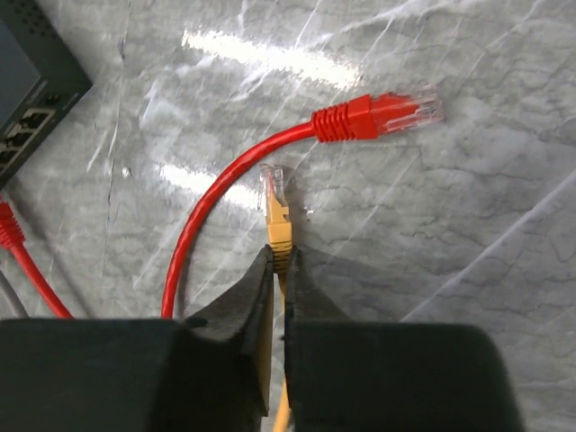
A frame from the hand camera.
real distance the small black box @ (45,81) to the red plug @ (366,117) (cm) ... 13
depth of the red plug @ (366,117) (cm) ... 12
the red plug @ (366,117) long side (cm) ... 4
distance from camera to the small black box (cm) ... 14
